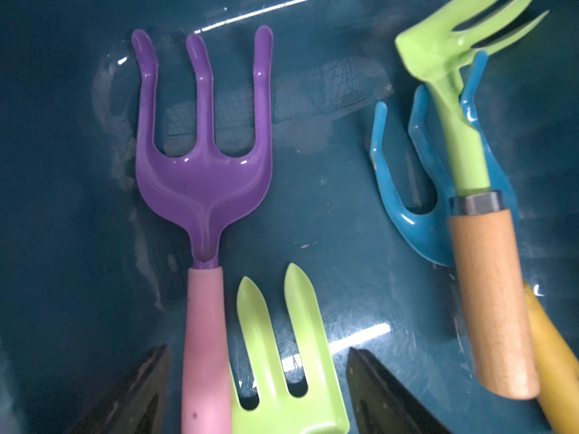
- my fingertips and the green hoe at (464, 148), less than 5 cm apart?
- no
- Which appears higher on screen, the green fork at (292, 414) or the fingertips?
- The fingertips are higher in the image.
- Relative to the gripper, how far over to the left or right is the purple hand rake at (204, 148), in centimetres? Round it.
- Around 3 cm left.
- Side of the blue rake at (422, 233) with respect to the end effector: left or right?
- Right.
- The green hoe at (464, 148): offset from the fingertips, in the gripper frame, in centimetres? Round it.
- You'd move 9 cm right, 7 cm up and 5 cm forward.
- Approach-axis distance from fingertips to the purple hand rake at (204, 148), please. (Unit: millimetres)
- Approximately 65 mm.
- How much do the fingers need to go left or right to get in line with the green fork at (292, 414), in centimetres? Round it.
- Should be 2 cm right.
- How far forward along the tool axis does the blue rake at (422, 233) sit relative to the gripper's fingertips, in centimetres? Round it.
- Still 5 cm.
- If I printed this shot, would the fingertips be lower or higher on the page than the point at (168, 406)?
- The fingertips are higher in the shot.
